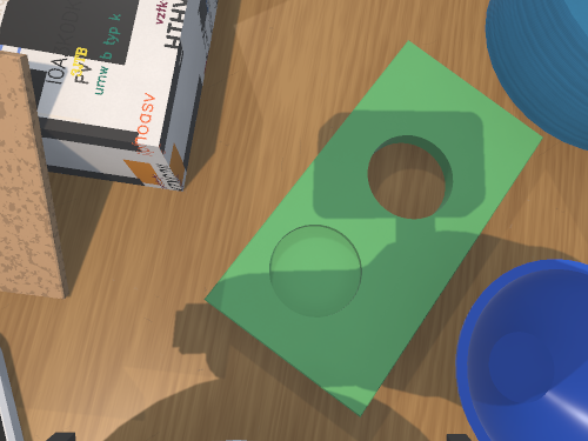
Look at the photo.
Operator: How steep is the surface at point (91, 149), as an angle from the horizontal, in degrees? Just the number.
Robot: 90
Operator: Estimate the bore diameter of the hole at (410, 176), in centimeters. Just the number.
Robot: 3.7
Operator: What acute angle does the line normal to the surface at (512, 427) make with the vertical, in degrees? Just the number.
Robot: 45
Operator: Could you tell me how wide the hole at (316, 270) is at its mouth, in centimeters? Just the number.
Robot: 3.7
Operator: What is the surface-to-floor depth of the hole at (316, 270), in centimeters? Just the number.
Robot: 0.3
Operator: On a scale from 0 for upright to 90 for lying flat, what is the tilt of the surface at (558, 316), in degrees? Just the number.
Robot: 45
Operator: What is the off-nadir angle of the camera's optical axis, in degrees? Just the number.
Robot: 15
